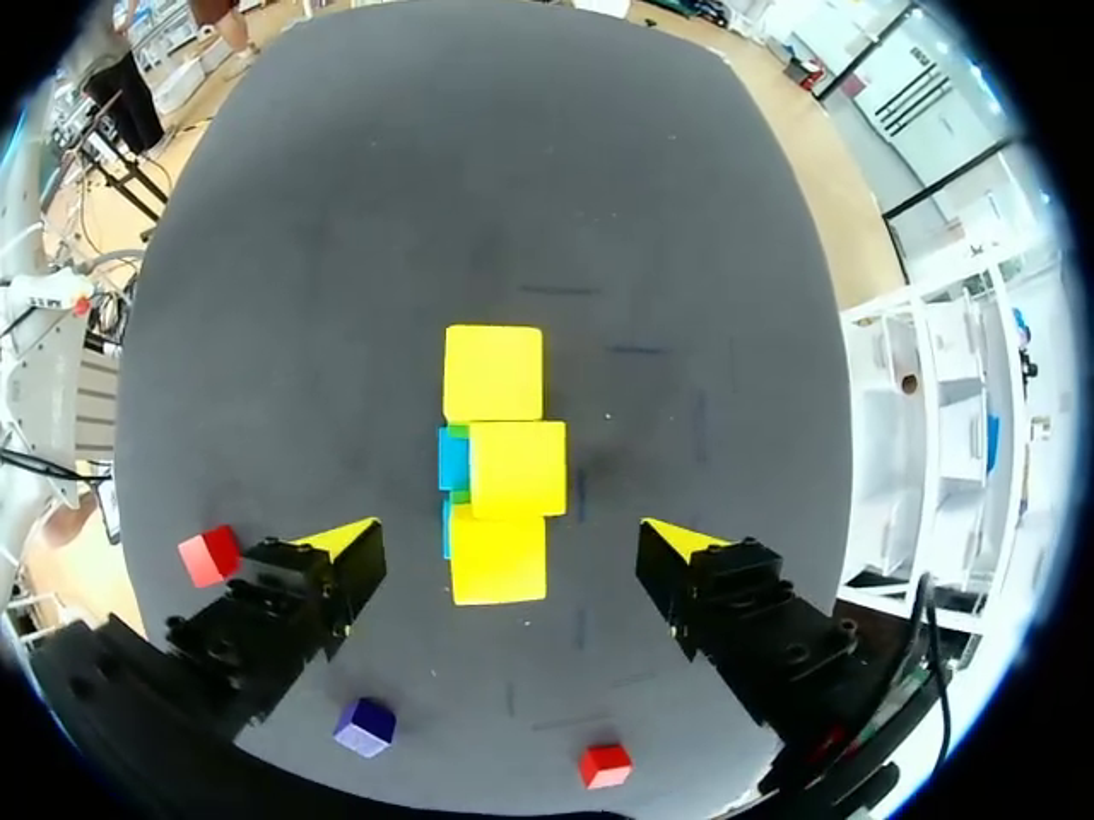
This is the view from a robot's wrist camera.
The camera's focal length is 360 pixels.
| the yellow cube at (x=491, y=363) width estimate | 3.1 cm |
